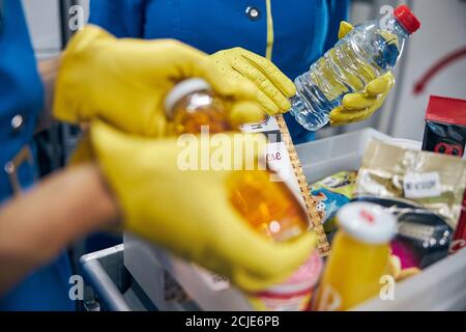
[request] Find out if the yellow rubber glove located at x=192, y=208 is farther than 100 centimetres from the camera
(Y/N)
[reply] N
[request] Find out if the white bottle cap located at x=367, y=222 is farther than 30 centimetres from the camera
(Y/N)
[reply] Y
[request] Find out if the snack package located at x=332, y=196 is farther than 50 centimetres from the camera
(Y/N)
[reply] Y
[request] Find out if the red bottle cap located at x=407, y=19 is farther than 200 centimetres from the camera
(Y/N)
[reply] N
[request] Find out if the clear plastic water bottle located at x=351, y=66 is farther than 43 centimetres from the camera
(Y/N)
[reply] Y
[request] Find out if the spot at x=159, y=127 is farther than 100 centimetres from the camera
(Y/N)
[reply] N
